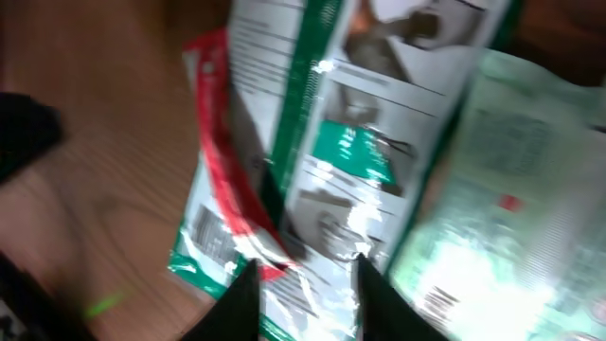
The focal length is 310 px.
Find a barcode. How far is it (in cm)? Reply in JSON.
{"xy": [211, 236], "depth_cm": 19.7}
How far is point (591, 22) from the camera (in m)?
0.11
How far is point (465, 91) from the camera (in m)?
0.12
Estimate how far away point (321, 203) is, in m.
0.16
